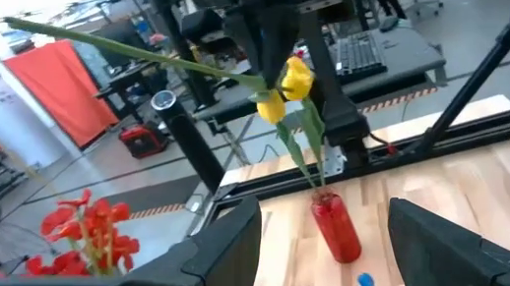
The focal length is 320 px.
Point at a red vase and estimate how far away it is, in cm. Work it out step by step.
Location: (336, 230)
Edge pixels: (320, 187), (350, 262)
Apparent size = √((350 − 320)² + (262 − 187)²) = 81 px
True size ≈ 13.6 cm
Distance from the camera = focal length × true size ÷ apparent size = 320 × 13.6 ÷ 81 = 53.7 cm
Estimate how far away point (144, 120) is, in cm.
405.2
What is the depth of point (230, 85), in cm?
119.6
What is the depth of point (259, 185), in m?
0.81
